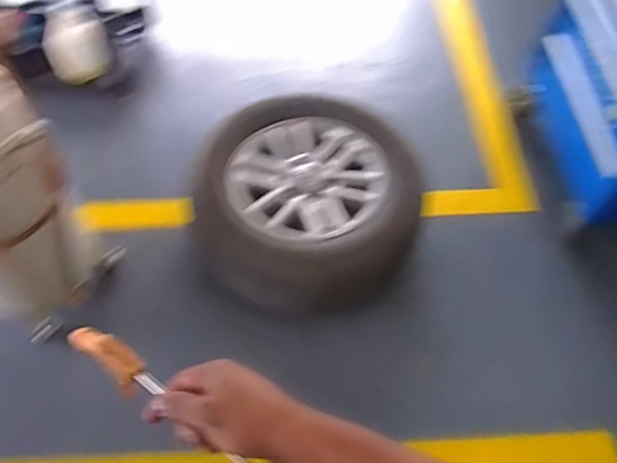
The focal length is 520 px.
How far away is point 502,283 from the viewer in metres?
2.071

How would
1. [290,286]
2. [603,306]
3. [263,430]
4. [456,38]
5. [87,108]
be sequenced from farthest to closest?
[456,38]
[87,108]
[603,306]
[290,286]
[263,430]

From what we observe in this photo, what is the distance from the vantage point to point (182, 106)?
2.220 metres

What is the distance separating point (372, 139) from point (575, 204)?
0.705 meters

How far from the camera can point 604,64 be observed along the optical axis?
1707mm

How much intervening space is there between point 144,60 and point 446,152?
1.263 metres

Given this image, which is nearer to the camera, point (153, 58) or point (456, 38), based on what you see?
point (153, 58)

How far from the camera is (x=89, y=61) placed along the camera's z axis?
204.3cm

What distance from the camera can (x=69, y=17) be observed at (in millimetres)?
1970

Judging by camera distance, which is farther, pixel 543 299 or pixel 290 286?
pixel 543 299

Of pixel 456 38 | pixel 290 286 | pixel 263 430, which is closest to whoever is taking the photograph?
pixel 263 430

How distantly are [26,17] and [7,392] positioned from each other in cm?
147.5

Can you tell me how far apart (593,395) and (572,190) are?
69.9 cm

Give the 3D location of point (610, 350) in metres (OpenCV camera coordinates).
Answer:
(1.023, 0.413, 1.798)

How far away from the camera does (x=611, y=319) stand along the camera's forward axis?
73.83 inches

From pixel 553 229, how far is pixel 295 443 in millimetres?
1700

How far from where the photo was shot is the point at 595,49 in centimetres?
172.6

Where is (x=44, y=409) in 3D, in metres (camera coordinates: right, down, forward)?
(-0.918, 0.618, 1.726)

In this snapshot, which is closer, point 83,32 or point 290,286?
point 290,286

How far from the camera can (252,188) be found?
1.638 metres

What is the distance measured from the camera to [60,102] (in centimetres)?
207.9

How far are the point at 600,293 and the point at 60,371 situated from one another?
1.912 m

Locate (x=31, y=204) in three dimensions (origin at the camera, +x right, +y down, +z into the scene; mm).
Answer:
(-644, -58, 1187)
